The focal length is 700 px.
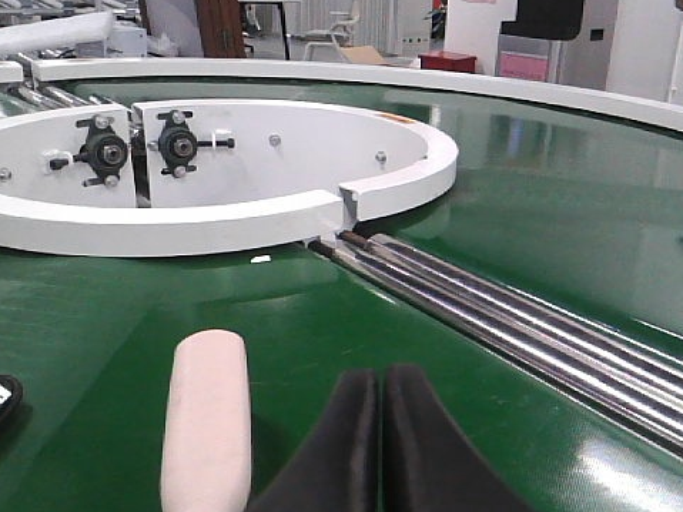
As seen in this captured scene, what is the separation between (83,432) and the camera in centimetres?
41.2

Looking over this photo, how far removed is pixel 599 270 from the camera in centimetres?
64.2

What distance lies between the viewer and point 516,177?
3.070 feet

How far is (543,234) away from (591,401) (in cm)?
31.4

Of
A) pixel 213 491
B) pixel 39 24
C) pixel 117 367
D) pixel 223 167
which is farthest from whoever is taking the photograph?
pixel 39 24

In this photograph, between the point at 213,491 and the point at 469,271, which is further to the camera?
the point at 469,271

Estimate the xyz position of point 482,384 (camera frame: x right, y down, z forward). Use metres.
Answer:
(0.092, 0.084, 0.459)

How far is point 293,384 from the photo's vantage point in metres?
0.459

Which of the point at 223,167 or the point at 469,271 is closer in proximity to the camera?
the point at 469,271

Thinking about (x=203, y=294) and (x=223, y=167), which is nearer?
(x=203, y=294)

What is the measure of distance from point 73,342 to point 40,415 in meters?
0.084

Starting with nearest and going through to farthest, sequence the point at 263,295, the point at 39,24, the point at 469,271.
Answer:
1. the point at 263,295
2. the point at 469,271
3. the point at 39,24

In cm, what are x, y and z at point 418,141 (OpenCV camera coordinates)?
(10.6, -15.8, 96.7)

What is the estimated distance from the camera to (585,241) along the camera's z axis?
71.2cm

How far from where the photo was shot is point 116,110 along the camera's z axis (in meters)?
1.069

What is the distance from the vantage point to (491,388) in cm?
45.4

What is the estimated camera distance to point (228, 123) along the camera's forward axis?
1.159m

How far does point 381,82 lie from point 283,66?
0.250m

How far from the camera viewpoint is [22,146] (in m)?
0.957

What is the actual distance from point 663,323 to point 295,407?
0.305 meters

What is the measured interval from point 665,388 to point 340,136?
0.757 meters

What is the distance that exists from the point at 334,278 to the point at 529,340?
17.7cm

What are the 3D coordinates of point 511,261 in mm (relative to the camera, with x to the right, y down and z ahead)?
(161, 5, 664)
